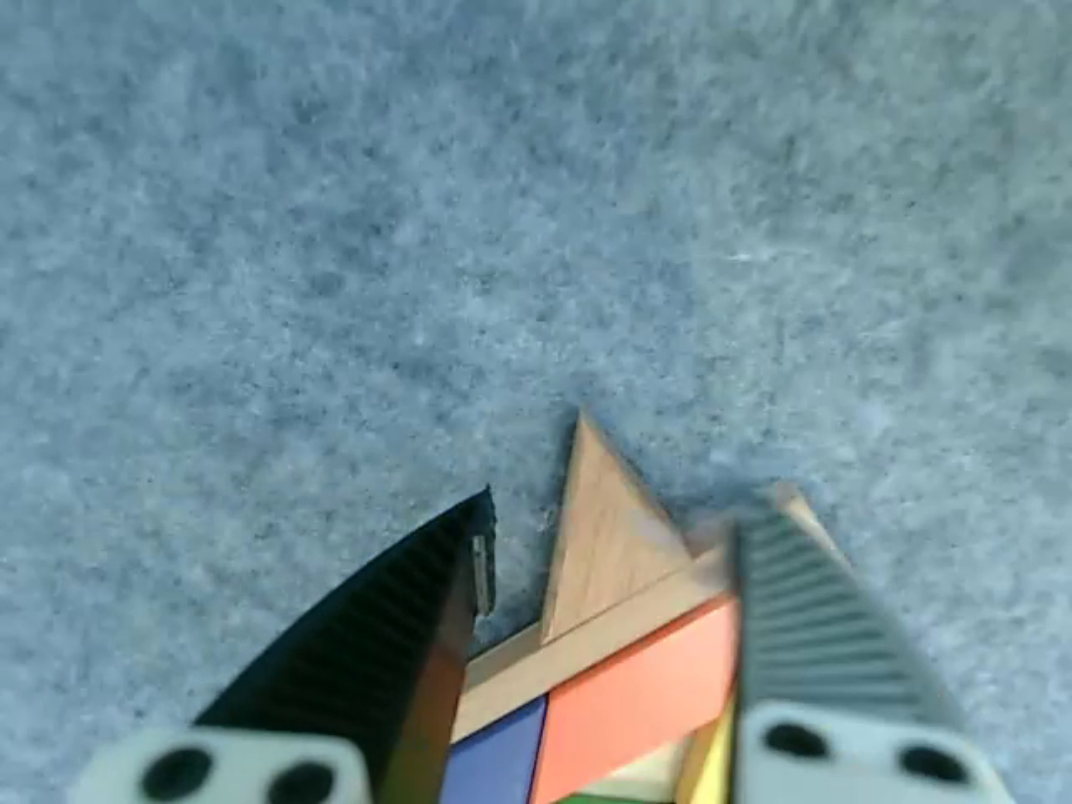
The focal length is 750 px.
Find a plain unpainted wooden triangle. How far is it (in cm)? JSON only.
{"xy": [620, 543], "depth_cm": 14.0}
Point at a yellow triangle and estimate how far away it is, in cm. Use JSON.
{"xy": [645, 779], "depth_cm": 17.0}
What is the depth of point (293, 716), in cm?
8.2
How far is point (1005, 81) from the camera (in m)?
0.114
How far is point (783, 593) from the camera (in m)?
0.100
